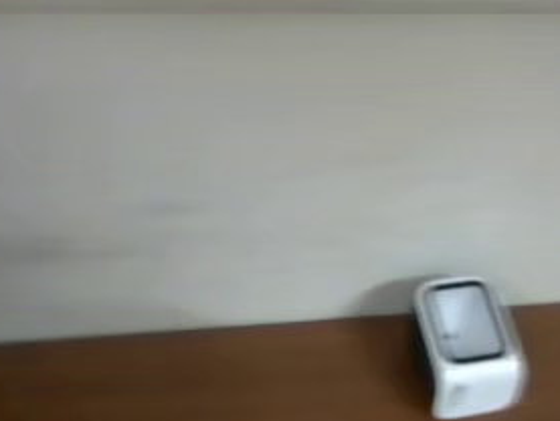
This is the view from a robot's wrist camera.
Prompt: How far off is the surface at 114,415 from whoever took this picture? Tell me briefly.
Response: It's roughly 64.0 centimeters from the lens.

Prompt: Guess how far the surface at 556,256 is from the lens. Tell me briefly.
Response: It's about 72.4 centimeters away.

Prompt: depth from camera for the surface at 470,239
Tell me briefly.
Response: I'd estimate 68.9 centimeters.

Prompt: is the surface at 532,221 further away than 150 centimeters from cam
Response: Nope

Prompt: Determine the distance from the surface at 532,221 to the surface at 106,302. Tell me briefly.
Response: 45.4 centimeters or so.

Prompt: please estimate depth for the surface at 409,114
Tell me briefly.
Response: It's 57.6 centimeters away.

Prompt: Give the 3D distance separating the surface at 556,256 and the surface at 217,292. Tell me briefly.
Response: Estimated: 37.9 centimeters.

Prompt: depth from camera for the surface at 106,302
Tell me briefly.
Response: 68.3 centimeters or so.

